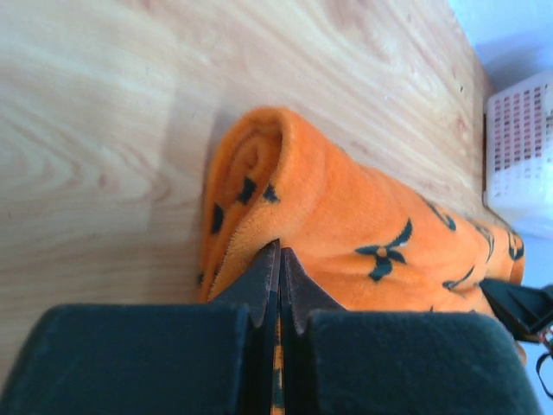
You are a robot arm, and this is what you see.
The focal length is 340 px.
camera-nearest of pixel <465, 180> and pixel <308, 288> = Pixel <308, 288>
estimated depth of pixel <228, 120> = 170mm
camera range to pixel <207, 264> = 151mm
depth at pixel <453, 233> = 283mm
